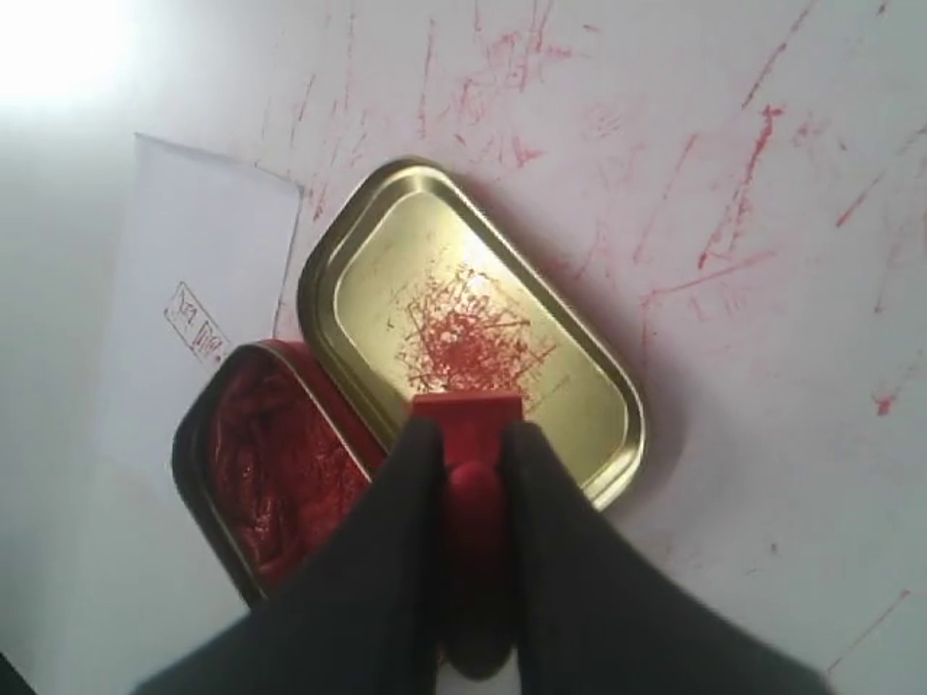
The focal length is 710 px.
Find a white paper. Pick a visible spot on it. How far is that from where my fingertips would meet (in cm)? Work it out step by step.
Where the fingertips would meet: at (459, 508), depth ≈ 12.0 cm
White paper: at (196, 290), depth ≈ 30.2 cm
Ahead = object depth - fingertip depth = 30.2 - 12.0 = 18.2 cm
Right of the fingertips ≈ -11.1 cm
Down from the fingertips ≈ -4.4 cm
Total distance = √(ahead² + right² + down²) = √(18.2² + (-11.1)² + (-4.4)²) = 21.8 cm
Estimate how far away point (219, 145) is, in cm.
29.0
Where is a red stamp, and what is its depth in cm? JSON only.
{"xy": [467, 423], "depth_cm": 11.6}
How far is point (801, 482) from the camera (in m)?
0.191
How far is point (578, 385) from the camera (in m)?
0.217
